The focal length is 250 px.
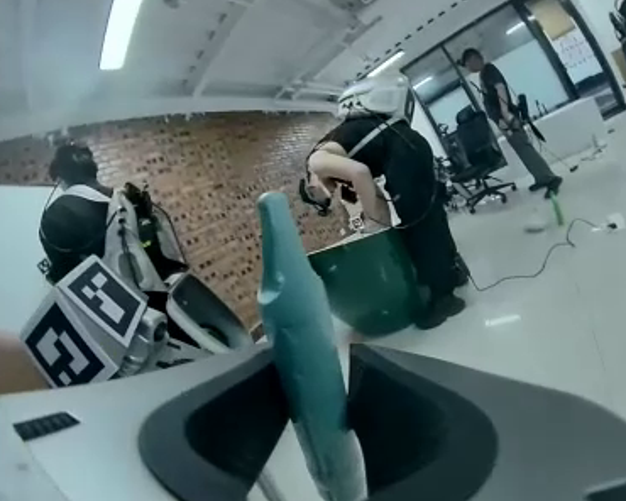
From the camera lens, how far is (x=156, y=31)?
1515mm

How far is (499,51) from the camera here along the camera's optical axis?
9.237 ft

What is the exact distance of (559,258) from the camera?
108.0cm

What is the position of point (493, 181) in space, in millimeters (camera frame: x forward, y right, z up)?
(2711, 2273, 808)

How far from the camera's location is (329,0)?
6.517 ft

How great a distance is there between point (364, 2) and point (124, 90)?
257.6cm

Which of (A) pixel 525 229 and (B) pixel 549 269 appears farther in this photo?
(A) pixel 525 229

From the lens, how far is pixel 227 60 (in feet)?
7.680

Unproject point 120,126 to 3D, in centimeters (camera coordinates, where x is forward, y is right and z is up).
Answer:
(184.1, -177.2, 107.3)

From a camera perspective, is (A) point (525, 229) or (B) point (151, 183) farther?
(B) point (151, 183)

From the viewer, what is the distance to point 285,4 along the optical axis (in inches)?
72.78

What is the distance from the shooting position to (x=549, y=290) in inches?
37.76

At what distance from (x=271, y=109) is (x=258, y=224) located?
70.95 inches

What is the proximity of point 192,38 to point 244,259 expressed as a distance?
2.241 meters

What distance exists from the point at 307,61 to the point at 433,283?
11.018ft

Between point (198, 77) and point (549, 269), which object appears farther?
point (198, 77)

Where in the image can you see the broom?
(302,344)

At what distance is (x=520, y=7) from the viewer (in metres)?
2.245
